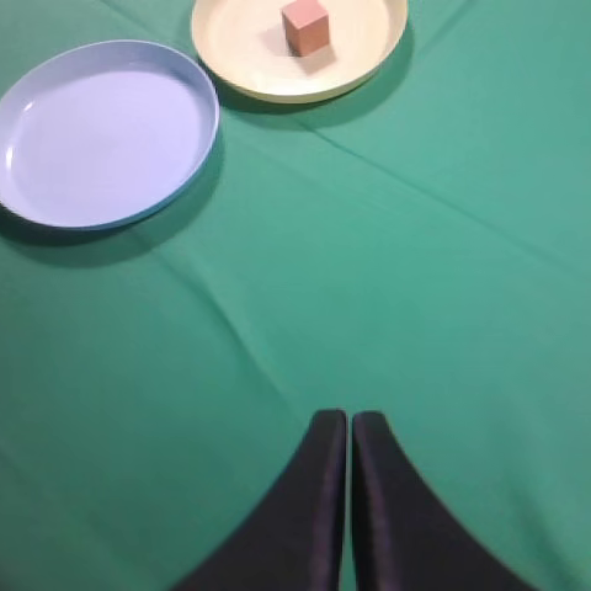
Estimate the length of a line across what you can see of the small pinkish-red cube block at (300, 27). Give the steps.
True size ≈ 3.8 cm
Endpoints: (284, 30), (328, 24)
Apparent size = sqrt((328 - 284)^2 + (30 - 24)^2) = 44 px
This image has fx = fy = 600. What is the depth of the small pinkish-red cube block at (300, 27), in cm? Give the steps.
Distance from the camera = focal length * true size / apparent size = 600 * 3.8 / 44 = 51.8 cm
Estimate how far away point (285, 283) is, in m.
0.444
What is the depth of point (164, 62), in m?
0.525
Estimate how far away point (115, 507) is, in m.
0.380
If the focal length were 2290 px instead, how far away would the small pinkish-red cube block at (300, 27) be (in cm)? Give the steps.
Distance from the camera = focal length * true size / apparent size = 2290 * 3.8 / 44 = 197.8 cm
